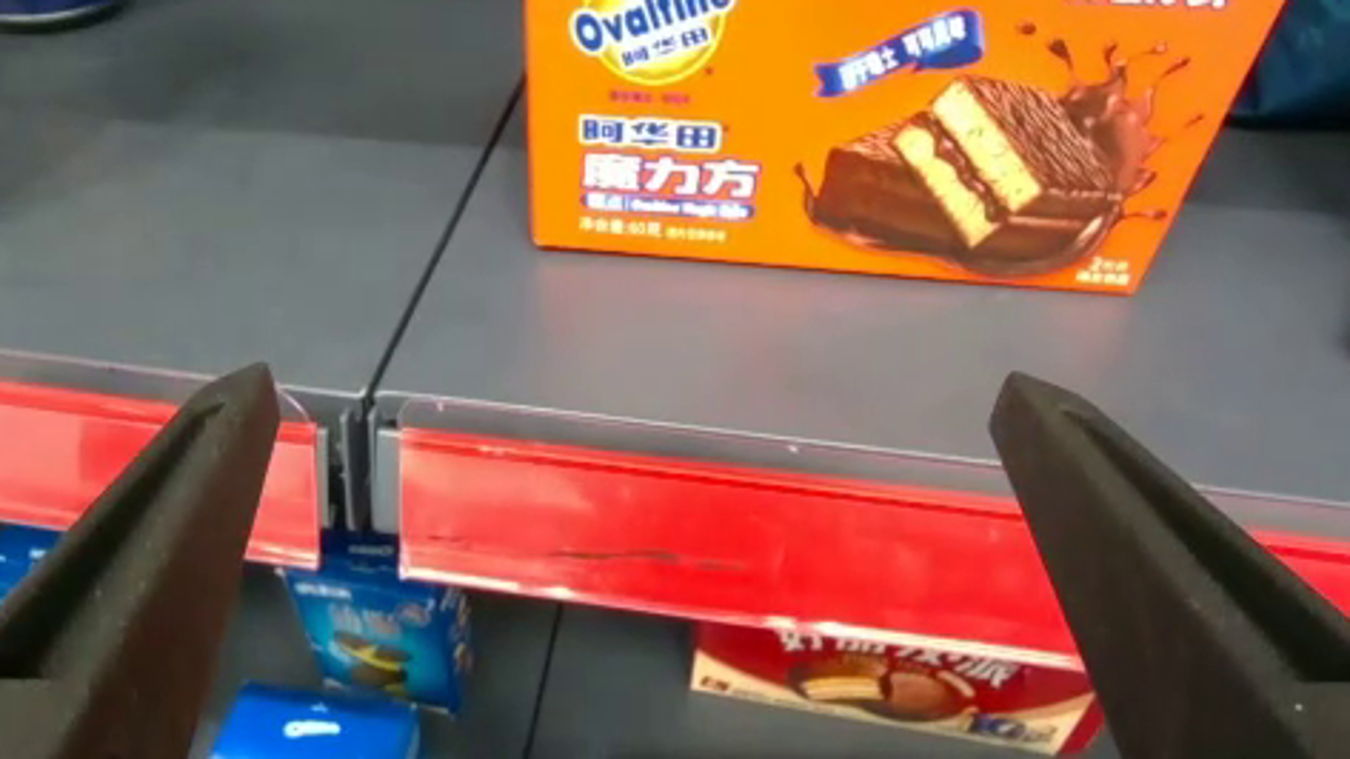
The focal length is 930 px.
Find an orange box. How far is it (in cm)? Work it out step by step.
Location: (923, 87)
Opposite edges: (529, 104), (1228, 104)
Apparent size = 1228 − 529 = 699 px
Real size ≈ 18.6 cm
Distance = focal length × real size / apparent size = 930 × 18.6 / 699 = 24.7 cm
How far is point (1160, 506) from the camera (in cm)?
9.7
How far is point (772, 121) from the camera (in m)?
0.256
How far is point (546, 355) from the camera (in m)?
0.257
